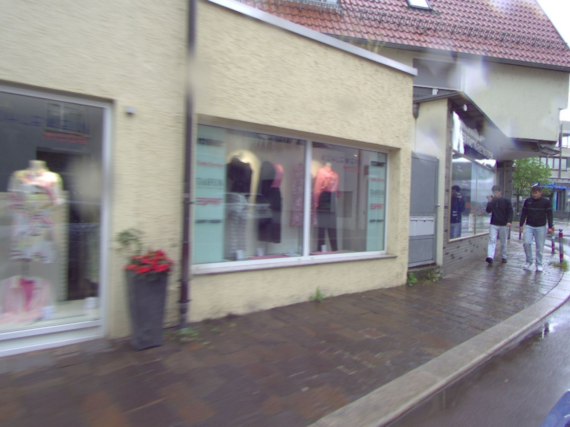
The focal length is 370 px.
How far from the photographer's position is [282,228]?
6.10 metres

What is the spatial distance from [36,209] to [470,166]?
8724 millimetres

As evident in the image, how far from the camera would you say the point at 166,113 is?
4043mm

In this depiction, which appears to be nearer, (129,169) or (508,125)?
(129,169)

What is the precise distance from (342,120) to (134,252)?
343 cm

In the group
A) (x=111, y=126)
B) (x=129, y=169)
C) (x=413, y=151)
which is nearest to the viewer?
(x=111, y=126)

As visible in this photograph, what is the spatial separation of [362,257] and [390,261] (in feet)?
2.41

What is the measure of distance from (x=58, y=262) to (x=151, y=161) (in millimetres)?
1675

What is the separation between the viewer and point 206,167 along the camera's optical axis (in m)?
4.55

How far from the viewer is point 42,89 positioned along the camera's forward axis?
345cm

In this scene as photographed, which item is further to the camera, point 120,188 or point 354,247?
point 354,247

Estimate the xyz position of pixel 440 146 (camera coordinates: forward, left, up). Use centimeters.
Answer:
(745, -311, 129)

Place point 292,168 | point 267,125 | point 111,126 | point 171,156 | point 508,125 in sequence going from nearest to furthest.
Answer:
point 111,126 < point 171,156 < point 267,125 < point 292,168 < point 508,125

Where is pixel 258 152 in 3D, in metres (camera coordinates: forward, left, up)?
(5.79, 0.41, 0.92)

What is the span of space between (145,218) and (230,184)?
174cm

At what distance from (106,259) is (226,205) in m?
2.05

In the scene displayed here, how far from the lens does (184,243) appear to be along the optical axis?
13.3ft

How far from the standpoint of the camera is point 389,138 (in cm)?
619

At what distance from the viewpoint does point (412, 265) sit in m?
6.89

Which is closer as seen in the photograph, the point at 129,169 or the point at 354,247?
the point at 129,169

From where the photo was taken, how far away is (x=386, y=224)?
6.49 metres

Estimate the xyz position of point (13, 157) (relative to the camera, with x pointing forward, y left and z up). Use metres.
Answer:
(8.79, 6.48, 1.29)

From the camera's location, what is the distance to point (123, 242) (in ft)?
12.1
